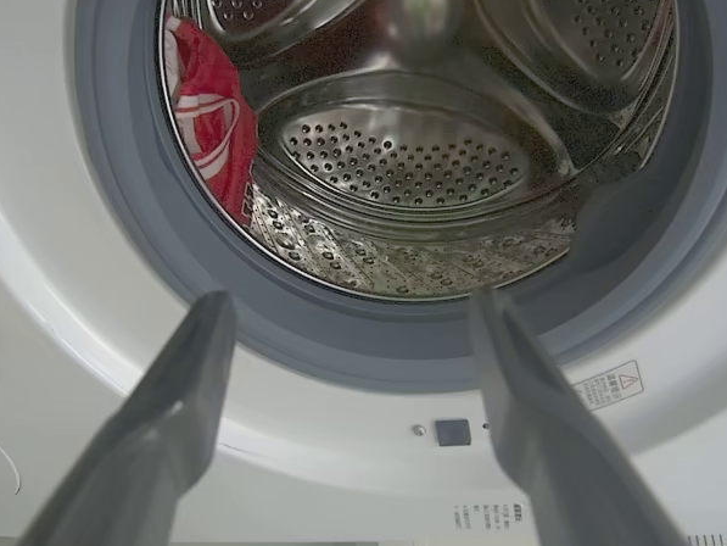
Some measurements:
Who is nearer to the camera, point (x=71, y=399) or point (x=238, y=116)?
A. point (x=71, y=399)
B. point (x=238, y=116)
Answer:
A
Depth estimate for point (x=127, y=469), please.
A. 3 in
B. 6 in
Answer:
A
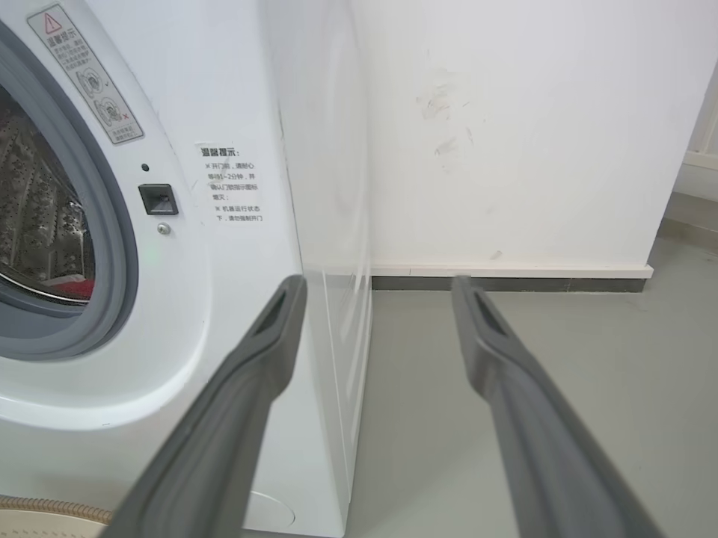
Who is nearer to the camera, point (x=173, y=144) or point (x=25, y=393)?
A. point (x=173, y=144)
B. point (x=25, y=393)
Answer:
A
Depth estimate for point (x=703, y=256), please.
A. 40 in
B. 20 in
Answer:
A
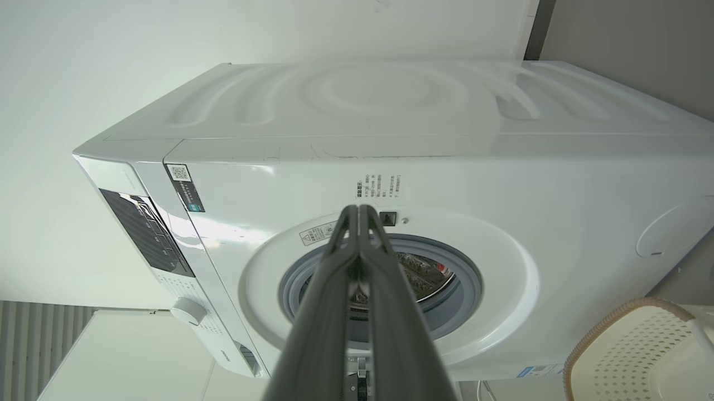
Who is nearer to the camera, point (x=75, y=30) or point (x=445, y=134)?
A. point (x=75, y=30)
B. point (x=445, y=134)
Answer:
B
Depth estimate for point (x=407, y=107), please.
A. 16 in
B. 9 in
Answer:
A
